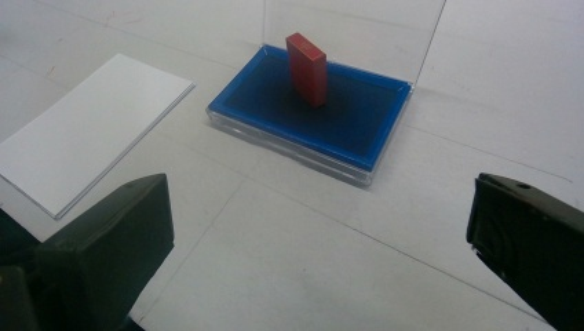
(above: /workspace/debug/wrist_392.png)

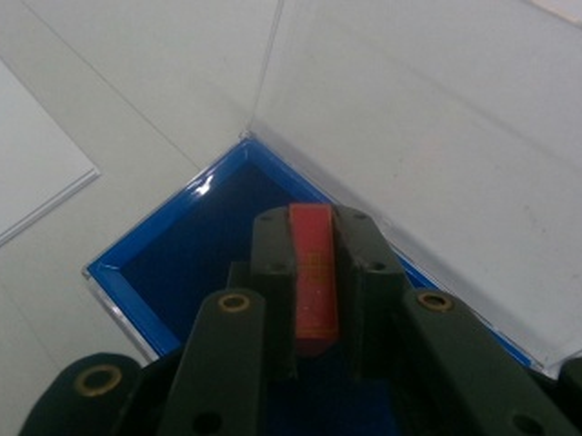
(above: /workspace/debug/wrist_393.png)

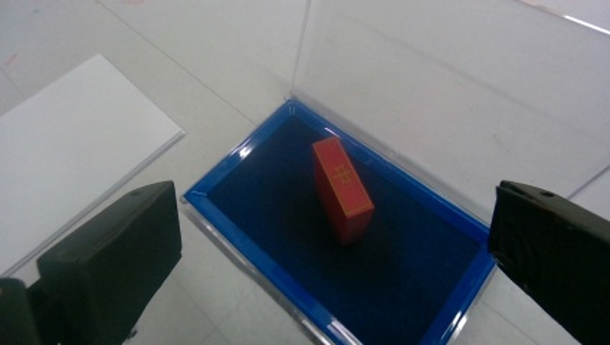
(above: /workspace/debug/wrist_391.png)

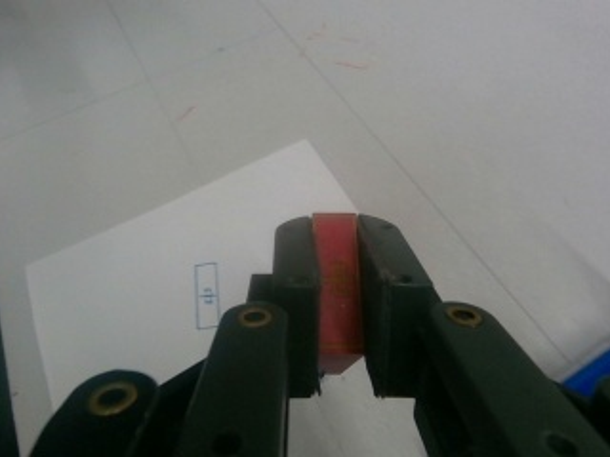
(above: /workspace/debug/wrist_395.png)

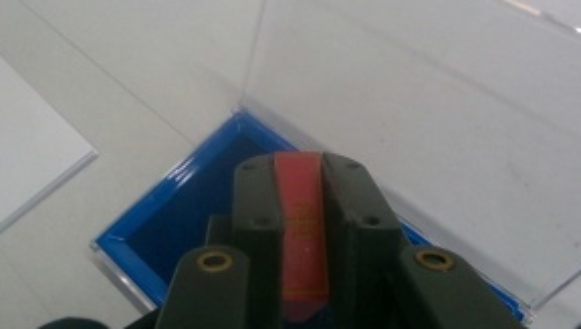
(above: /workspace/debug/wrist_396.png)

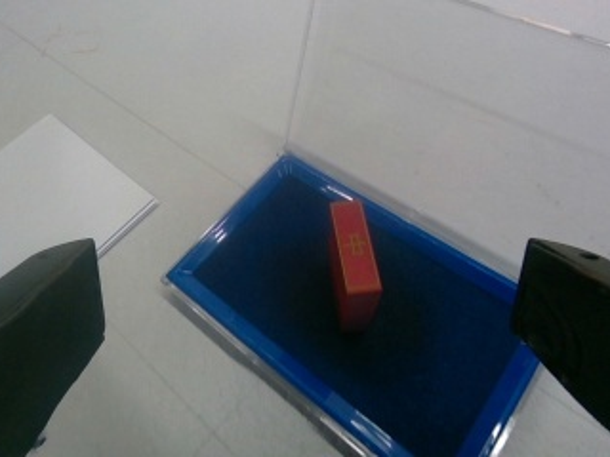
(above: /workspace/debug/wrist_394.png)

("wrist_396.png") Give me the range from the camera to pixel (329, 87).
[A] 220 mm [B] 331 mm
[A] 220 mm
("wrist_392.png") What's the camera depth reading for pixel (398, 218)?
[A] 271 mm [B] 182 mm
[B] 182 mm
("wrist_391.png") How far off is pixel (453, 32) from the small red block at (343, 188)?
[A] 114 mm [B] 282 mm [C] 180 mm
[C] 180 mm
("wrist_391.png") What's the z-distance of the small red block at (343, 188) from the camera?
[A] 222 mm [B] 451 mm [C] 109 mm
[C] 109 mm
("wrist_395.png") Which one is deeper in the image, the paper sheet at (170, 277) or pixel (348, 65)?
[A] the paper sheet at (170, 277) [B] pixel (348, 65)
[B] pixel (348, 65)
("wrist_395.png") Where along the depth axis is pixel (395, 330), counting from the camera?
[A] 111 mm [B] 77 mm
[B] 77 mm
